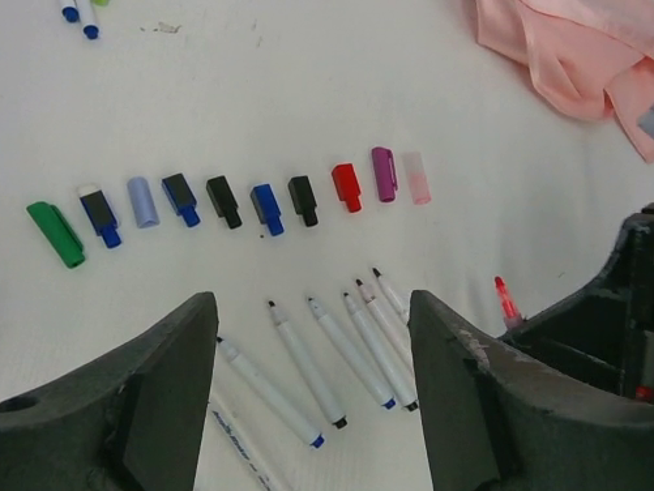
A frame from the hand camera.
pixel [571, 200] range from camera ... 433 mm
direct distance pixel [18, 251]–pixel [390, 334] ... 227 mm
viewer distance to pixel [263, 18] ... 388 mm
pixel [580, 449]/pixel [18, 251] farther from lens ... pixel [18, 251]
pixel [462, 128] depth from viewpoint ... 419 mm
closer one (pixel [174, 457], pixel [390, 334]) ... pixel [174, 457]
pixel [462, 128] to pixel [174, 457] straight line ... 374 mm
